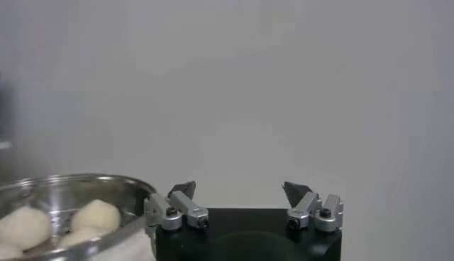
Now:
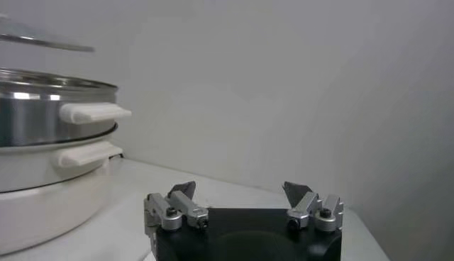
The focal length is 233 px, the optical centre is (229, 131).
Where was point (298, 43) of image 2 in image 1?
[384, 119]
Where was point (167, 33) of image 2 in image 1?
[222, 112]
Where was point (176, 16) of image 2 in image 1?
[231, 94]
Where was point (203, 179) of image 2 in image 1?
out of view
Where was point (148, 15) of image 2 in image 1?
[203, 94]
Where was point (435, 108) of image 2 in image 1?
out of view
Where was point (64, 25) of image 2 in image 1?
[130, 107]
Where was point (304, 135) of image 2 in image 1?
[406, 239]
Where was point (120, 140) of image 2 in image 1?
hidden
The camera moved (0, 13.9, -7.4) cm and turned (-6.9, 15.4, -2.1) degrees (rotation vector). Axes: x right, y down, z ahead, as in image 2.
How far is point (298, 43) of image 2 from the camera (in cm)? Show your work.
Match in image 1: (384, 119)
Lens distortion: small
Without the rotation = (384, 119) rotated by (6.9, -15.4, 2.1) degrees = (308, 98)
Disparity in y = 98 - 43 = 55 px
Pixels from centre = 98 - 131 = -33 px
Depth = (focal length × move down - pixels from centre × move ahead) / disparity = (233 × 13.9 - (-33) × (-7.4)) / 55 = (3238.7 - 244.2) / 55 = 2994.5 / 55 = 54.4 cm
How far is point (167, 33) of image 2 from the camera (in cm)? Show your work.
Match in image 1: (222, 112)
Lens distortion: small
Without the rotation = (222, 112) rotated by (6.9, -15.4, 2.1) degrees = (158, 80)
Disparity in y = 80 - 33 = 47 px
Pixels from centre = 80 - 131 = -51 px
Depth = (focal length × move down - pixels from centre × move ahead) / disparity = (233 × 13.9 - (-51) × (-7.4)) / 47 = (3238.7 - 377.4) / 47 = 2861.3 / 47 = 60.9 cm
